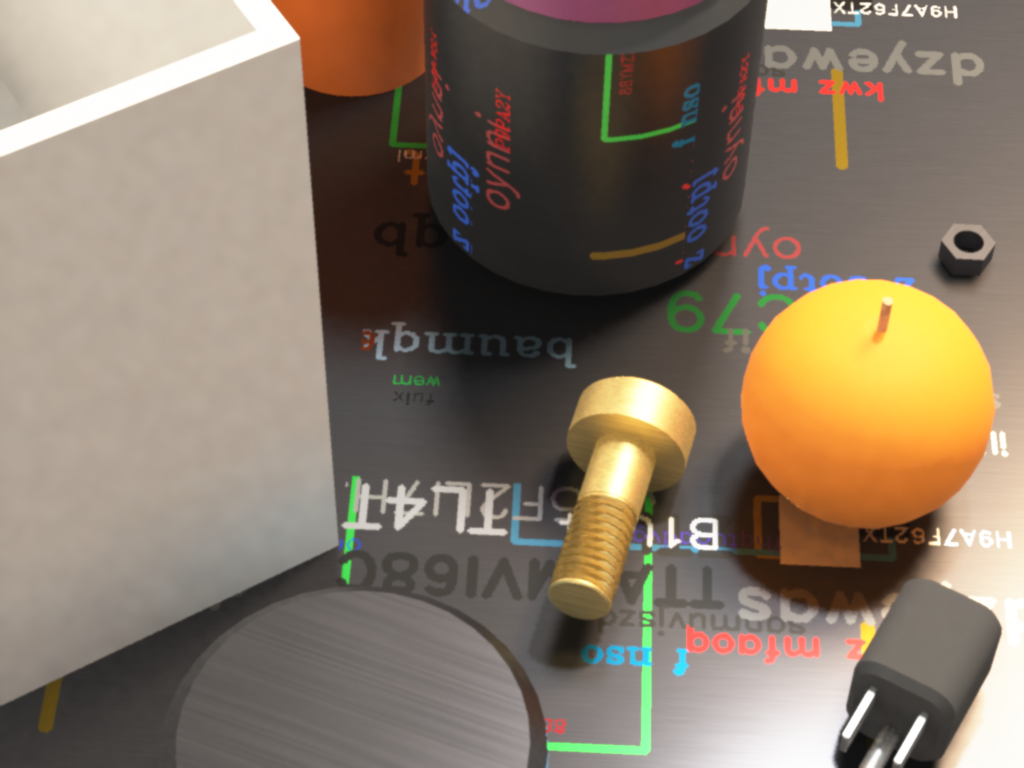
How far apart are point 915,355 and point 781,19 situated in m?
0.19

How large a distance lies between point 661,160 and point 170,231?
0.17m

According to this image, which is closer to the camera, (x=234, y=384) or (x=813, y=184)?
(x=234, y=384)

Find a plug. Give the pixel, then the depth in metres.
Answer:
(920,673), 0.543 metres

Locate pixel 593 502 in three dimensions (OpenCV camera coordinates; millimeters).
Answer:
(20, 29, 583)

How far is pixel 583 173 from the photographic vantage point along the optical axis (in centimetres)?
60.9

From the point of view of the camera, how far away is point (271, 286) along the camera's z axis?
0.52 meters

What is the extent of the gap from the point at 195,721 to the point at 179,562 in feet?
0.17

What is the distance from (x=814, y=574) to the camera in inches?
23.46

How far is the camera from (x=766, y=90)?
70.3 centimetres

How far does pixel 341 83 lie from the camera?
0.69m

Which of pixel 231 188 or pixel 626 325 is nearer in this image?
pixel 231 188

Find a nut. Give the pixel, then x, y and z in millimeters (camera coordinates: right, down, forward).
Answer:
(968, 240), at (125, -39, 663)

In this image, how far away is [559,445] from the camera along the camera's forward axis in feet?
2.04

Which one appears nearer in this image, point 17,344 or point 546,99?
point 17,344

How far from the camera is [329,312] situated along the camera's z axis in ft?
2.12

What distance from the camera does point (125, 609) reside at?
22.43 inches

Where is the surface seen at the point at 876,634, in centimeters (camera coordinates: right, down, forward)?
(8.4, 5.7, 55.4)

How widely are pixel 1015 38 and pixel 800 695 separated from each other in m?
0.24
